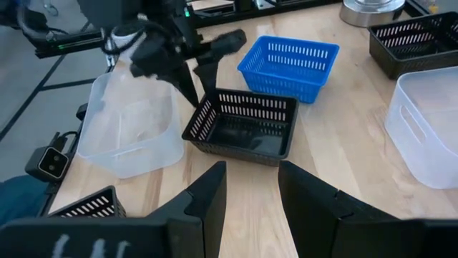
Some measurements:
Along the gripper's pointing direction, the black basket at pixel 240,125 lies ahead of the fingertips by 281 millimetres.
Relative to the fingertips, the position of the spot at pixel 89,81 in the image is higher.
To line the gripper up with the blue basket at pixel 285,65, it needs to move 102 millimetres right.
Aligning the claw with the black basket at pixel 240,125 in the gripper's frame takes 8 millimetres right and 78 millimetres down.
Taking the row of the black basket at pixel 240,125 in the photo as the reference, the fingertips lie below it.
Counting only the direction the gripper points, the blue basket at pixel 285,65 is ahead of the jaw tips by 394 millimetres.
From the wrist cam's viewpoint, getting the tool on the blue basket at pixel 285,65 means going up.
